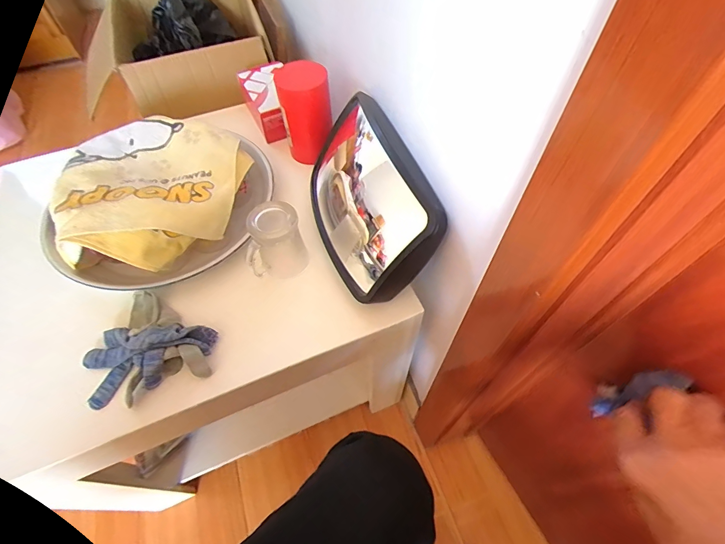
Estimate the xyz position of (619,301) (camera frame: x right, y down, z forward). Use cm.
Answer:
(22.8, 2.6, 33.2)

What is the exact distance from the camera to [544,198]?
24.1 cm

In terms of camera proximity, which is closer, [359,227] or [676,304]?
[676,304]

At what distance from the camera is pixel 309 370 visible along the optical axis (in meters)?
0.505

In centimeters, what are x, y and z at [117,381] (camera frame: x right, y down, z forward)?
(-30.5, 13.6, 46.6)

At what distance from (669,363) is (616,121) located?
11.06 inches

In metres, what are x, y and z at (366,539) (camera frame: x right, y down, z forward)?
(0.004, 0.282, 0.395)

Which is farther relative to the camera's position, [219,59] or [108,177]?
[219,59]

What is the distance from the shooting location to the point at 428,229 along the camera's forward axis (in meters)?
0.401

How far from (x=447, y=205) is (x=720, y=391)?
637mm

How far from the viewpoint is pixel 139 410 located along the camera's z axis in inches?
17.36

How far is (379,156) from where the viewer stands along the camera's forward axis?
1.881ft

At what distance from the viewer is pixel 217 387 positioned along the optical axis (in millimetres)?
459

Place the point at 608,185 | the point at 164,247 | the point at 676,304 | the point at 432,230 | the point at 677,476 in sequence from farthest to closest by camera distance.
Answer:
the point at 164,247 → the point at 432,230 → the point at 676,304 → the point at 677,476 → the point at 608,185

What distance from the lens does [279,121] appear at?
0.696m

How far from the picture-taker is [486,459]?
33.52 inches

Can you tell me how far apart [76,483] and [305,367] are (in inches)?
12.96

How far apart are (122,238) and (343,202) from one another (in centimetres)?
29.6

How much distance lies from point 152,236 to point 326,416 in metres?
0.537

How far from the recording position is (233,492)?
864 mm

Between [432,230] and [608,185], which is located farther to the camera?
[432,230]

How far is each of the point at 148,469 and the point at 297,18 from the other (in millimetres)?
1054

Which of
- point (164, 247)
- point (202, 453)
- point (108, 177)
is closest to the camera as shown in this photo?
point (164, 247)
